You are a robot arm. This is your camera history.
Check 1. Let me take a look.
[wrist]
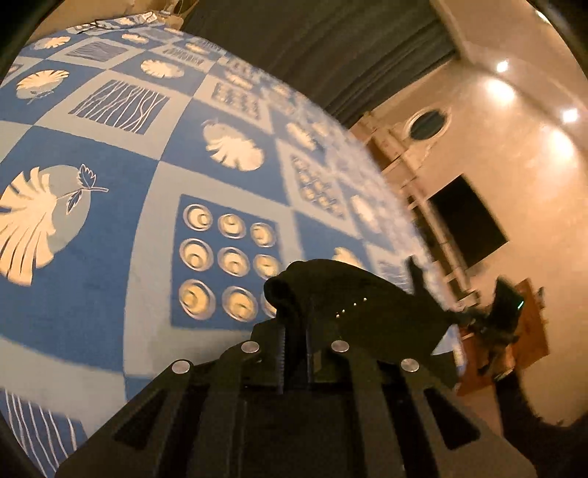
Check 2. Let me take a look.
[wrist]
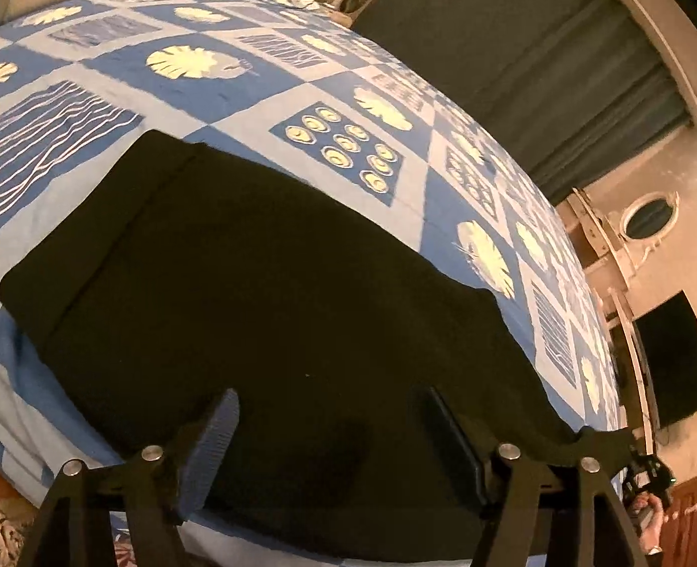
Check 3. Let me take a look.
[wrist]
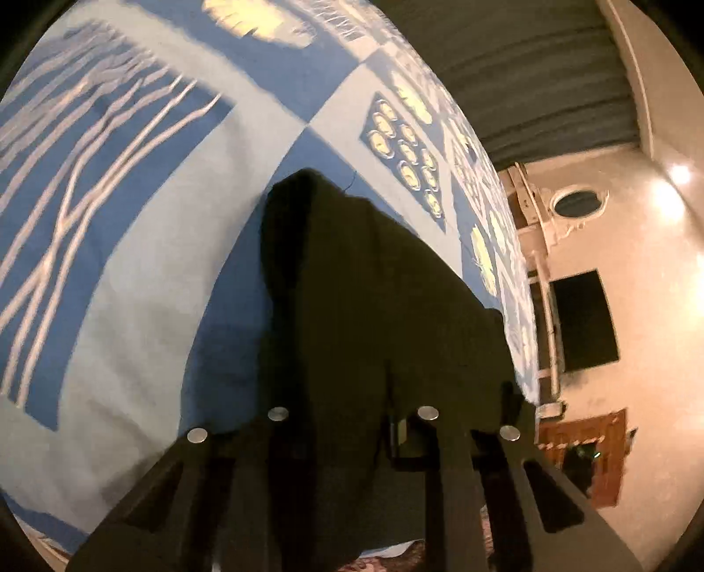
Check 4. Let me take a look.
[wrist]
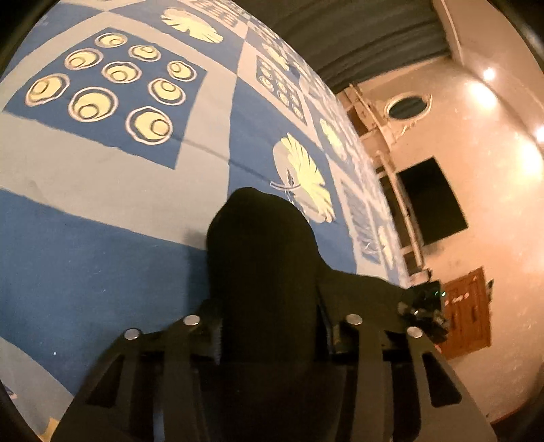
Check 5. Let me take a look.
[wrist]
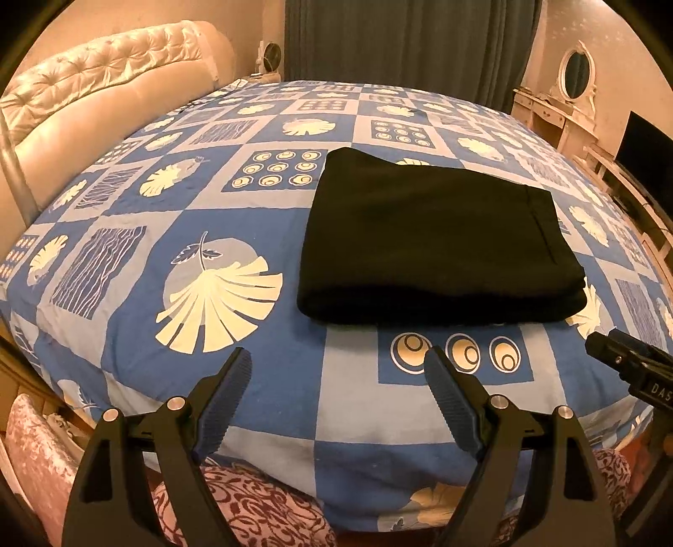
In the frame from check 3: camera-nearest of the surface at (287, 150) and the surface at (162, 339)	surface at (162, 339)
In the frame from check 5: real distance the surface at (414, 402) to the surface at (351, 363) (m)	0.056
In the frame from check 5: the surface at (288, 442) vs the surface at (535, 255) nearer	surface at (288, 442)
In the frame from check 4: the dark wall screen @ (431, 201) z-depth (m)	1.540
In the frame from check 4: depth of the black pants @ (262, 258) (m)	0.098
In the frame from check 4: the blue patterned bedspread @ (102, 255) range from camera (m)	0.068
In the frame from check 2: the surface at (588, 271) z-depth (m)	1.868
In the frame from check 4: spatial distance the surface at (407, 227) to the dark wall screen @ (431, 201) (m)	0.392
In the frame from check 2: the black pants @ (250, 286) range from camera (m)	0.145
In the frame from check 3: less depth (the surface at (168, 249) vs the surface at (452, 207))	surface at (168, 249)
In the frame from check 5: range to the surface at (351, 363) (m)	0.184
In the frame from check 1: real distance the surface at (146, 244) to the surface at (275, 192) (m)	0.235
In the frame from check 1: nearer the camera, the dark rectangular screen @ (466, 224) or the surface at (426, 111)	dark rectangular screen @ (466, 224)
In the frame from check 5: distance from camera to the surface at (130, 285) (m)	0.221
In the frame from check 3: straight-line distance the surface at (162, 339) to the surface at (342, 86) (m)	0.267
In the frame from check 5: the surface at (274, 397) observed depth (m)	0.165
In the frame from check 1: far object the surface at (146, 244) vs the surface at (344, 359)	surface at (146, 244)
